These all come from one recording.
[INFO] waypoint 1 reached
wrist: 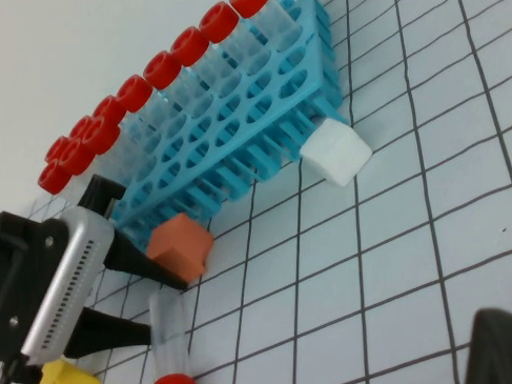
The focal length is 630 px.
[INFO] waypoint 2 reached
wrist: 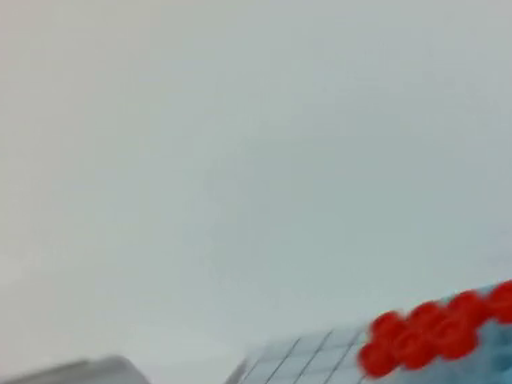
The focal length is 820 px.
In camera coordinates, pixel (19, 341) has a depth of 1287 millimetres.
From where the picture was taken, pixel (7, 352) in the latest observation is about 1332 millimetres away.
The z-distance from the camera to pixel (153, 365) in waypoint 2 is 1043 millimetres.
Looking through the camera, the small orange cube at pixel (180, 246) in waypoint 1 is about 465 millimetres away.
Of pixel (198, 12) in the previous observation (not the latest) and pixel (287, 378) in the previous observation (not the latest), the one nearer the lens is pixel (287, 378) in the previous observation (not the latest).
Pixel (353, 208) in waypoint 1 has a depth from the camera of 410 millimetres.
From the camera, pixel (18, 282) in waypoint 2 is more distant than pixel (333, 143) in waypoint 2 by 423 millimetres.
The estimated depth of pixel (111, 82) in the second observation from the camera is 873 millimetres.
